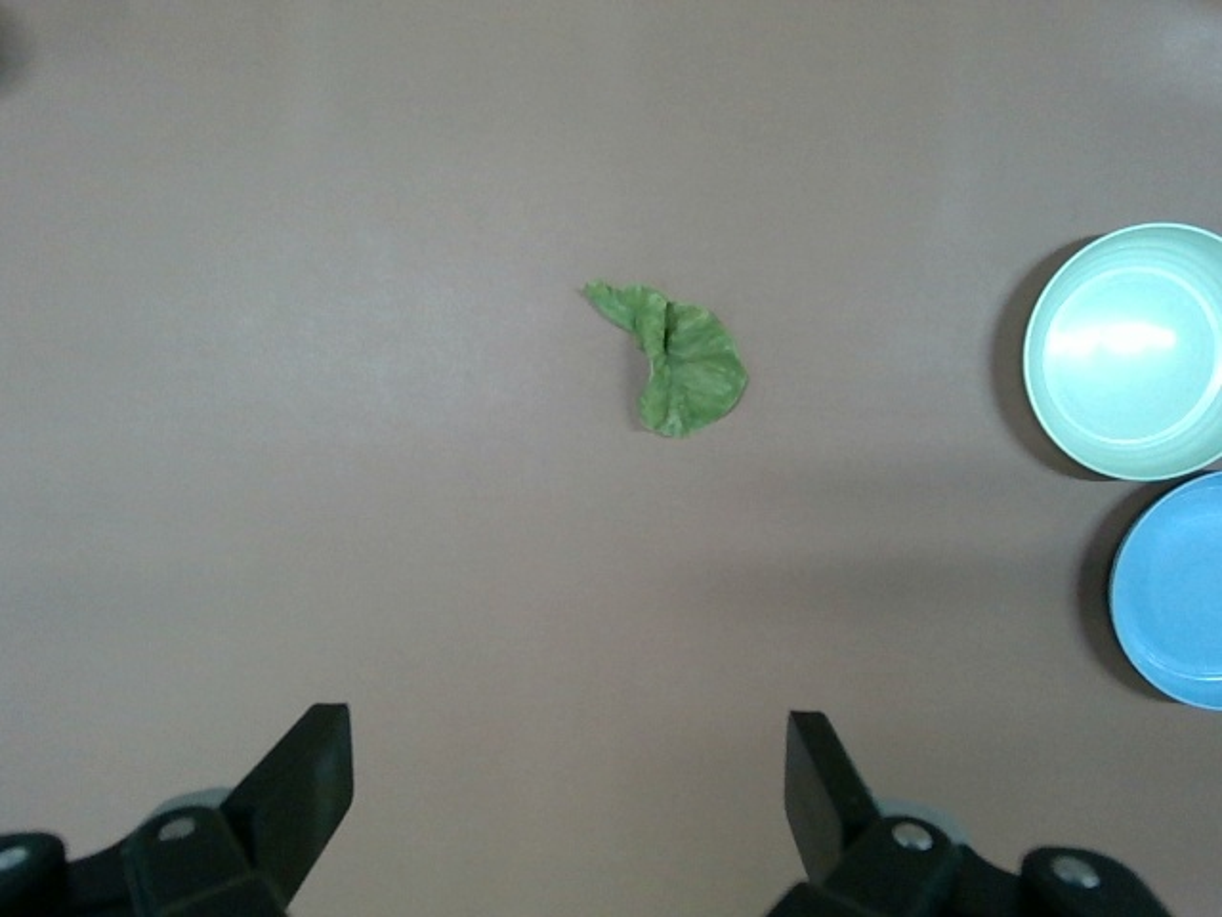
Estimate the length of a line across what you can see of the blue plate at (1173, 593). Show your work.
Real span ≈ 16.1 cm
Edge pixels: (1164, 495), (1164, 694)
Span in the image = 694 - 495 = 199 px
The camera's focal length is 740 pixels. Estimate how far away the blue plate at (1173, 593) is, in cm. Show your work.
Depth = focal length · real span / span in the image = 740 · 16.1 / 199 = 59.9 cm
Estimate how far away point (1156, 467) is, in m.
0.578
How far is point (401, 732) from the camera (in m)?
0.628
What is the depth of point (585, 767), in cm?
62.7
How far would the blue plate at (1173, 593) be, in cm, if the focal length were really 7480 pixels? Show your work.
Depth = focal length · real span / span in the image = 7480 · 16.1 / 199 = 605.2 cm
